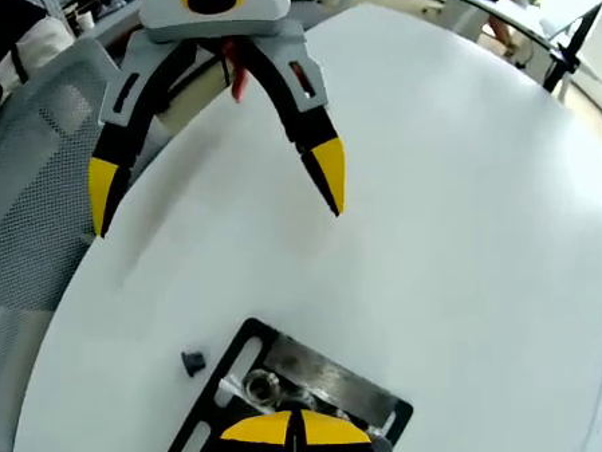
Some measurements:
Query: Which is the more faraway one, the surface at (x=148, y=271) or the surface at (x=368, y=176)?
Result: In this photo, of the surface at (x=148, y=271) and the surface at (x=368, y=176), the more distant one is the surface at (x=368, y=176).
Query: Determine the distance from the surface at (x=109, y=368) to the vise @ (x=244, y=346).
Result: The surface at (x=109, y=368) and the vise @ (x=244, y=346) are 0.122 m apart.
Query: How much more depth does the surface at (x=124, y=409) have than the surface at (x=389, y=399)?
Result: The surface at (x=124, y=409) is farther from the camera than the surface at (x=389, y=399) by 0.025 m.
